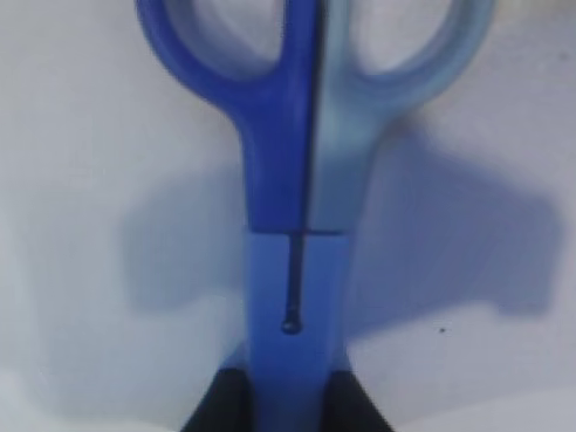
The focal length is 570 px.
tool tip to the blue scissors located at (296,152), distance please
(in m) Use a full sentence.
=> The Euclidean distance from the gripper fingertips to the blue scissors located at (296,152) is 0.057 meters.
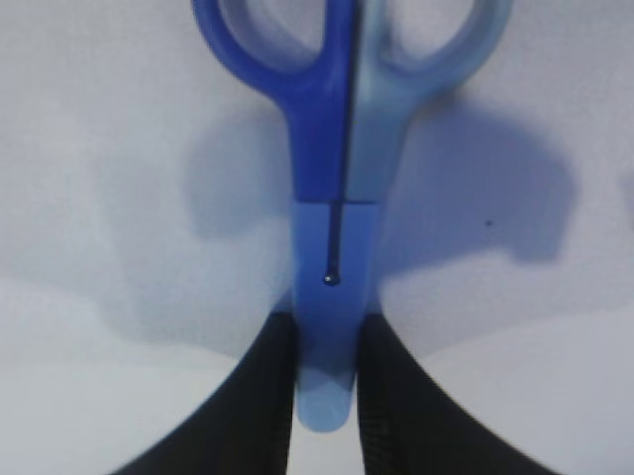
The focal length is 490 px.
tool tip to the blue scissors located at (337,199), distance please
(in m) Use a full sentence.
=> The Euclidean distance from the gripper fingertips to the blue scissors located at (337,199) is 0.045 meters.
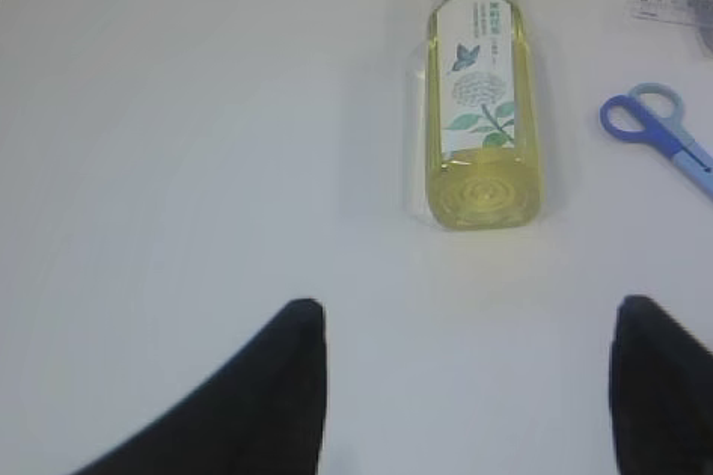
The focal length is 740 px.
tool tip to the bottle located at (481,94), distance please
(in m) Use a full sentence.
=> The Euclidean distance from the gripper fingertips to the bottle located at (481,94) is 0.277 meters.
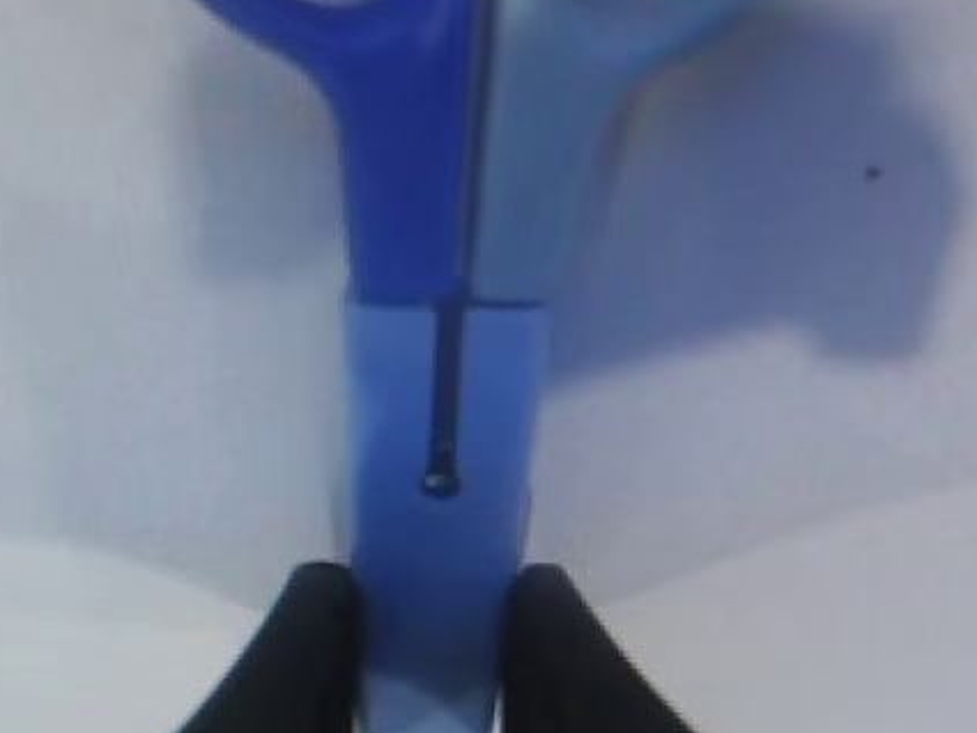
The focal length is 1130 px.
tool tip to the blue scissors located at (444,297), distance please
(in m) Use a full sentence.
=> The Euclidean distance from the gripper fingertips to the blue scissors located at (444,297) is 0.044 meters.
